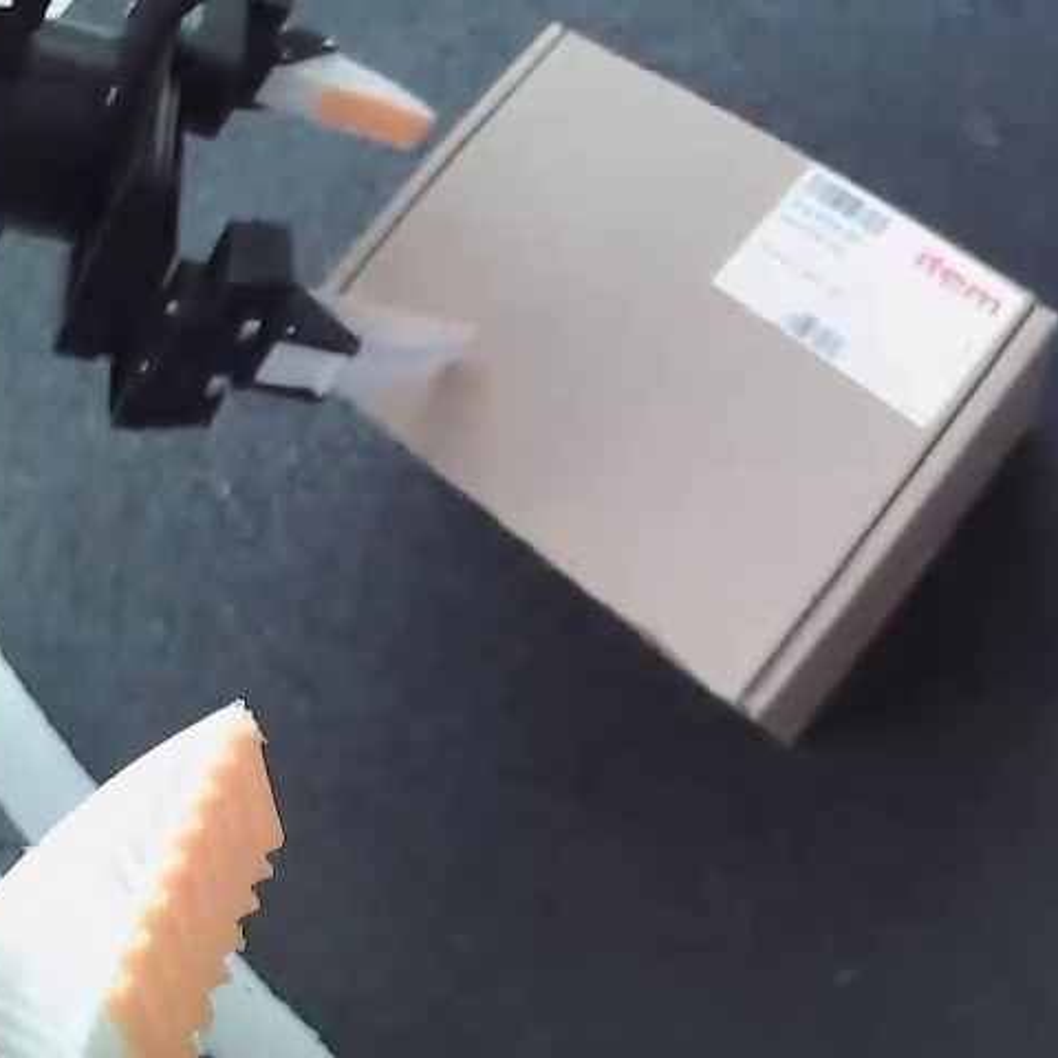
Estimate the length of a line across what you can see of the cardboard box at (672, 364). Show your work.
Physical size ≈ 12.7 cm
Endpoints: (534, 547), (822, 168)
Size in the image = sqrt((822 - 534)^2 + (547 - 168)^2) = 476 px
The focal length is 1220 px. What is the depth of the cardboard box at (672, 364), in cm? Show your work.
Distance from the camera = focal length * physical size / size in the image = 1220 * 12.7 / 476 = 32.6 cm
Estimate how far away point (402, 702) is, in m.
0.394
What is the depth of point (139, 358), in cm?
26.3
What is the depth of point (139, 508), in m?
0.433
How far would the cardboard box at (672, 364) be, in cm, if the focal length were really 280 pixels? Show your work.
Distance from the camera = focal length * physical size / size in the image = 280 * 12.7 / 476 = 7.5 cm
